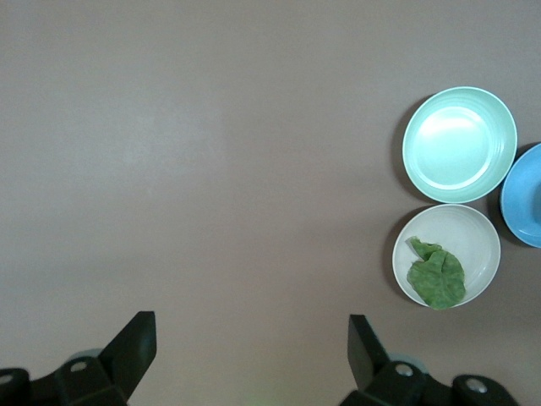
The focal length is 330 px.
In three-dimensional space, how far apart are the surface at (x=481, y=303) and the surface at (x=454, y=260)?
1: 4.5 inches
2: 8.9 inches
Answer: 1
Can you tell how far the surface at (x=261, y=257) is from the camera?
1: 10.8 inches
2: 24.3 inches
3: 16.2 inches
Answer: 2
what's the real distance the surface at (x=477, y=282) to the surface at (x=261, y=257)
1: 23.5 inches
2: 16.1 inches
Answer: 2
